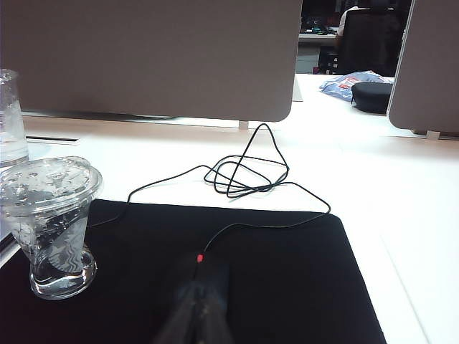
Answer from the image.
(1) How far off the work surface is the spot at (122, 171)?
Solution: approximately 0.000m
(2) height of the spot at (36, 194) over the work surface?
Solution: approximately 0.108m
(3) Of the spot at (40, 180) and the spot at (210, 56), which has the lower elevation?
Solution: the spot at (40, 180)
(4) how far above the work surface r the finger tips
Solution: approximately 0.166m
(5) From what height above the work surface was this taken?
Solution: approximately 0.242m
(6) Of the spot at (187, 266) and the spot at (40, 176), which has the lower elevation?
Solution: the spot at (187, 266)
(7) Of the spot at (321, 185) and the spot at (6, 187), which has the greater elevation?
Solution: the spot at (6, 187)
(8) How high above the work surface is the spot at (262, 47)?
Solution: approximately 0.174m
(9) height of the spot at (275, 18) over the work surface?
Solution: approximately 0.225m
